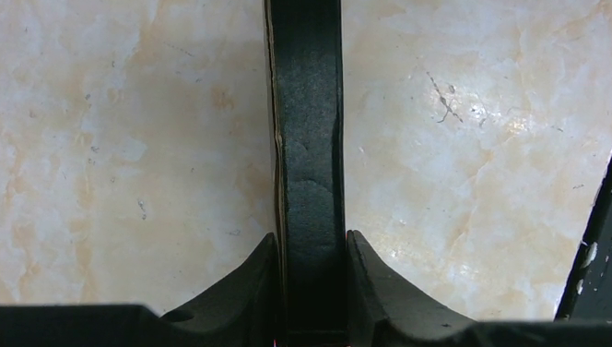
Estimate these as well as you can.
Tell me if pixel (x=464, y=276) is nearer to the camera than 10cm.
No
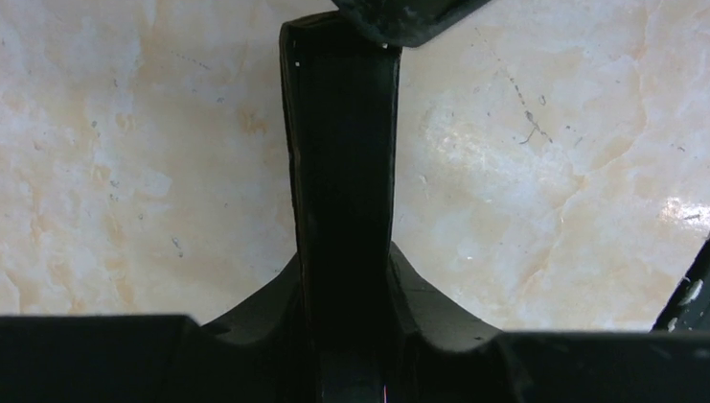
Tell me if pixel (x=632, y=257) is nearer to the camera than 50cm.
Yes
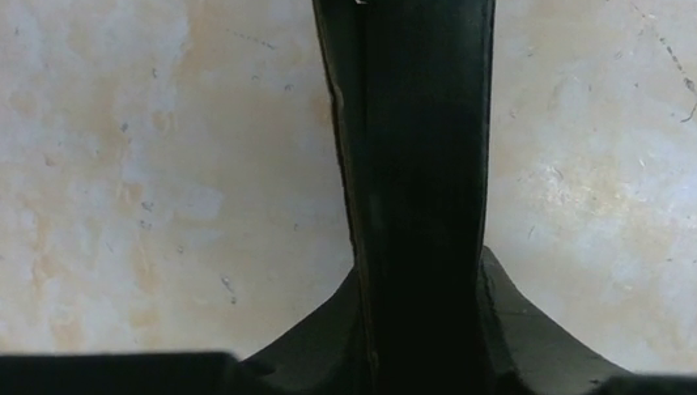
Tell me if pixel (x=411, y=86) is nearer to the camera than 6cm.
No
